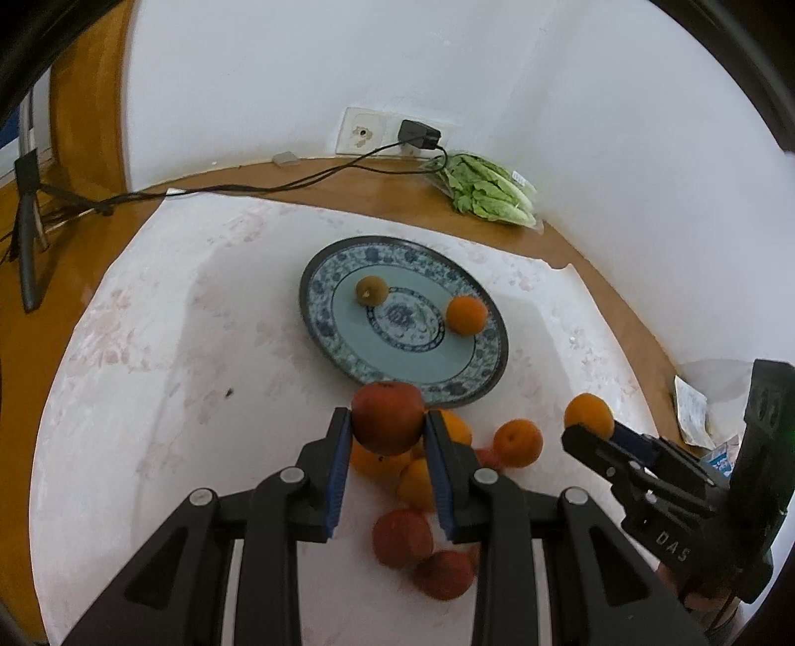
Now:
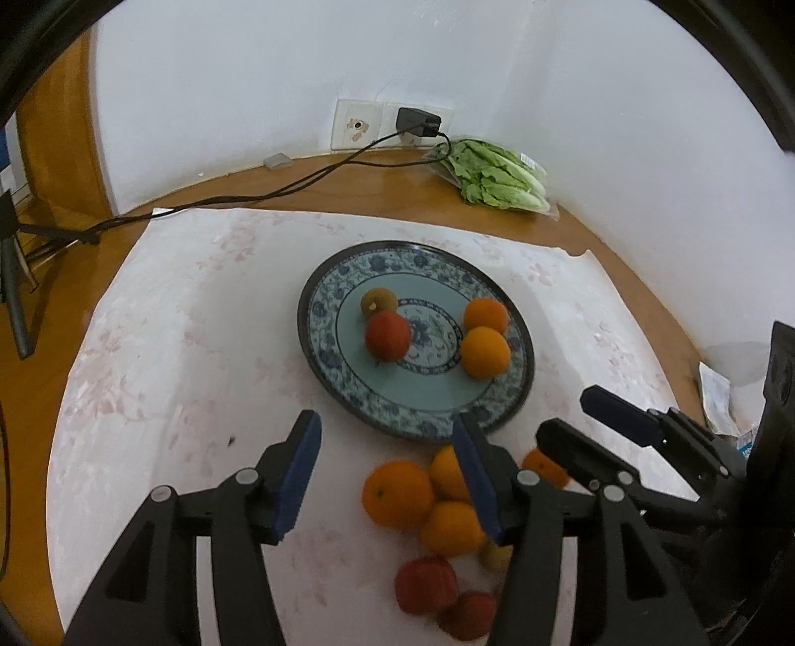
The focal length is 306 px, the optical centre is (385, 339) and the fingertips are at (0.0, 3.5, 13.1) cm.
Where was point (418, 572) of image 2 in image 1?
[395, 523]
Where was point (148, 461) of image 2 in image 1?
[147, 407]
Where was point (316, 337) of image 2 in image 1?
[314, 309]
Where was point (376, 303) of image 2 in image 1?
[369, 288]
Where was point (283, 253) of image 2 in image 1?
[287, 239]
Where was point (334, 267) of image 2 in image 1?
[333, 254]
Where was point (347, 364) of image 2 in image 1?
[339, 335]
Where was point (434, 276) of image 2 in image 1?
[421, 270]
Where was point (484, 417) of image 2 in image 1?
[459, 391]
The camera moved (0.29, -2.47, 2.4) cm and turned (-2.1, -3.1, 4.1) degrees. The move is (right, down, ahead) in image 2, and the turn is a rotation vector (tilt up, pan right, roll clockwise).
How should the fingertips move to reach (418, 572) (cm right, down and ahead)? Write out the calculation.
Match in image 1: (395, 523)
Lens distortion: too large to triangulate
Depth ≈ 11.0 cm
Right of the camera ≈ 1.5 cm
Down from the camera ≈ 10.7 cm
From the fingertips = (right, down, depth) - fingertips = (1.5, 10.7, 11.0) - (0.0, 3.5, 13.1) = (1.5, 7.2, -2.1) cm
Would the fingertips close on that exact spot? no
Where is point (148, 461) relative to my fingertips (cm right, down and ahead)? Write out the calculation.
Match in image 1: (147, 407)
Lens distortion: too large to triangulate
Depth ≈ 12.6 cm
Right of the camera ≈ -13.6 cm
Down from the camera ≈ 7.0 cm
From the fingertips = (right, down, depth) - fingertips = (-13.6, 7.0, 12.6) - (0.0, 3.5, 13.1) = (-13.6, 3.5, -0.5) cm
Would the fingertips close on that exact spot? no
